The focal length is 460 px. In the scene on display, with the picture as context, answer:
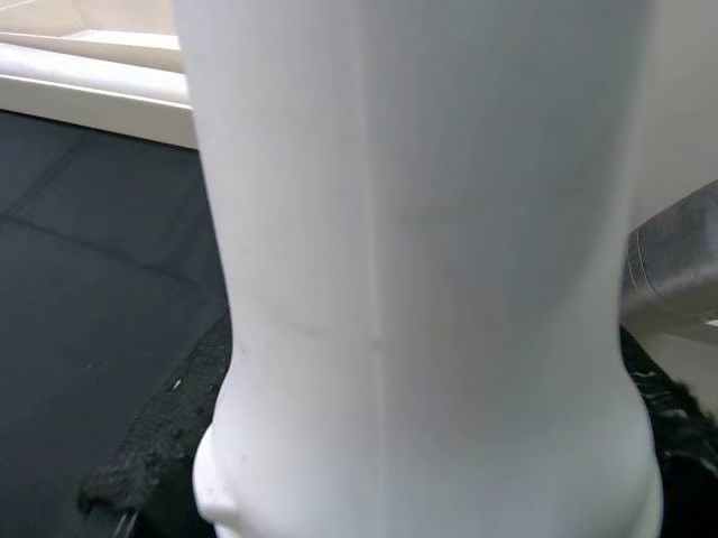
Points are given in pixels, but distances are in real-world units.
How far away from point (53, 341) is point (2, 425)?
0.04m

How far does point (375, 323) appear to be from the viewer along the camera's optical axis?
0.182ft

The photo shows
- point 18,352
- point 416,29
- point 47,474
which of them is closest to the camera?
point 416,29

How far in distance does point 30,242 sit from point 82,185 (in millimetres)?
52

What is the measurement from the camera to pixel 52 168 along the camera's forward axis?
35.1cm

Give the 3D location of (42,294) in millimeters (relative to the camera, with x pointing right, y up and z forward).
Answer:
(-192, -16, 272)

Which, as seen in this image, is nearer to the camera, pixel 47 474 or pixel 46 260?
pixel 47 474

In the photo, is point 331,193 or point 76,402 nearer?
point 331,193

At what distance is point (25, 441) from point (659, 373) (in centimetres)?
26.3

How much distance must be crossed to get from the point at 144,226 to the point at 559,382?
27.5 centimetres

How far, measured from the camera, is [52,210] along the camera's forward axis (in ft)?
1.05

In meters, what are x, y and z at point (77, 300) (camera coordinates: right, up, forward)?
(-0.163, -0.019, 0.260)

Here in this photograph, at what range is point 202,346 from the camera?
0.238 ft

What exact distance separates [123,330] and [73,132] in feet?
0.74

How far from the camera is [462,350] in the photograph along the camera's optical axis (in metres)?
0.06

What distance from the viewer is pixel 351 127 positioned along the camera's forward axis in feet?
0.16

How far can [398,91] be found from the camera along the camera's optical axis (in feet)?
0.15

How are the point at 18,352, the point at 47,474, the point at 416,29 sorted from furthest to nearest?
the point at 18,352
the point at 47,474
the point at 416,29

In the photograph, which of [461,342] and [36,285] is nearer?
[461,342]

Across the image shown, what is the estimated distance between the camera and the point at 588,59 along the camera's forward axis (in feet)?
0.15

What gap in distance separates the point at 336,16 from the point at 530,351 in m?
0.04

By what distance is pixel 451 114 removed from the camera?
4.8 cm

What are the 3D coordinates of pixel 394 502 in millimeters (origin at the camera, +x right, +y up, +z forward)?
(4, -30, 58)
